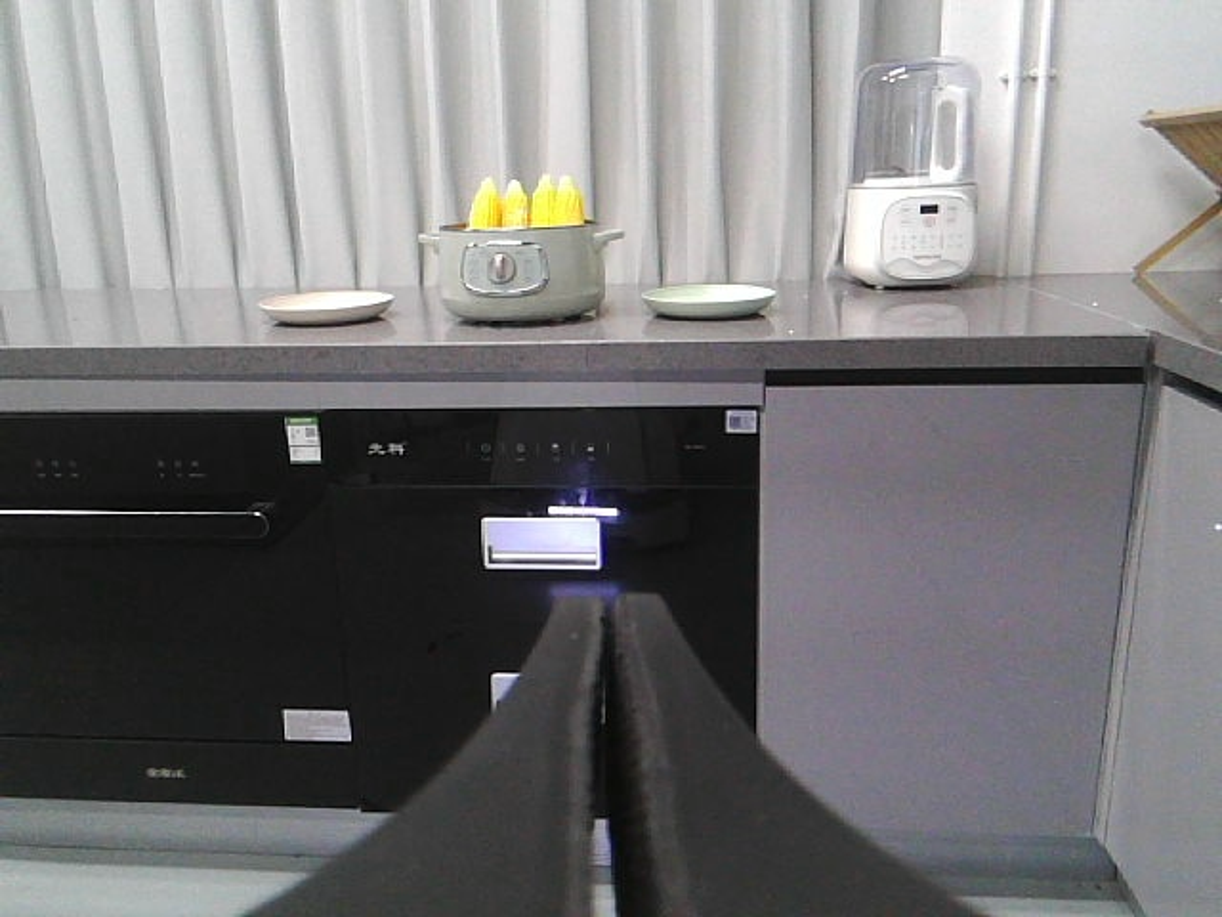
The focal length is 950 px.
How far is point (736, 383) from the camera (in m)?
1.202
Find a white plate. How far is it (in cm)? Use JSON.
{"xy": [697, 306], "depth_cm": 130.8}
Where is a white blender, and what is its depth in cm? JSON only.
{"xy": [909, 209], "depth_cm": 151.8}
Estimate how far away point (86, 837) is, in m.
1.492
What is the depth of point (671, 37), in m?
1.692
